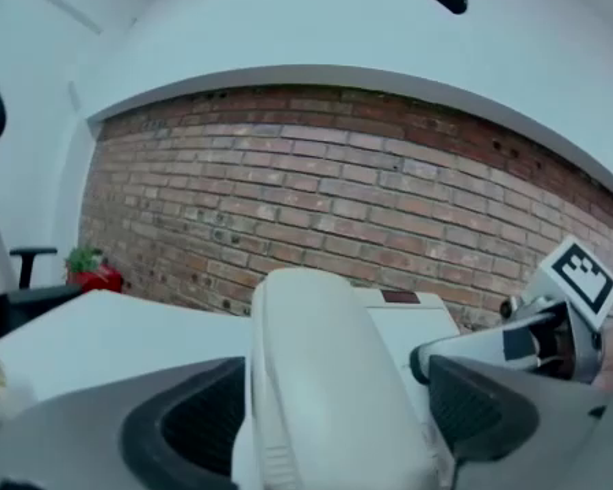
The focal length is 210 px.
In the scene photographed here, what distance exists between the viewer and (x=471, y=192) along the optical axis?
510 millimetres

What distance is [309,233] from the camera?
0.640 m

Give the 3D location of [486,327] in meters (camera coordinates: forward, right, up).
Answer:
(0.474, 0.562, -0.260)

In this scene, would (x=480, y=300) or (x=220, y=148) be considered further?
(x=220, y=148)

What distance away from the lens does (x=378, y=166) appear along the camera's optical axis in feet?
1.940

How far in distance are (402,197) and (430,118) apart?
30.0cm

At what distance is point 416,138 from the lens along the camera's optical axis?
0.560m

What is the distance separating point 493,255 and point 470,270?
0.096 meters

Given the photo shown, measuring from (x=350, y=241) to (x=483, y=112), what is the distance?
23.20 inches

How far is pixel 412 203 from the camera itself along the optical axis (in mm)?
559

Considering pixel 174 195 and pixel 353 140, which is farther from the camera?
pixel 174 195

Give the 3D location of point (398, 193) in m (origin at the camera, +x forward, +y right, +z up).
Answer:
(0.572, 0.272, 0.158)

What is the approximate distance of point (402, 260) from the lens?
0.561m

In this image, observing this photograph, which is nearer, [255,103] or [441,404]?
[441,404]

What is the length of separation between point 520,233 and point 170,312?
928mm

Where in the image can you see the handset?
[327,375]

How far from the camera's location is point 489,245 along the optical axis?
488 millimetres

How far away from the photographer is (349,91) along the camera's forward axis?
0.623m
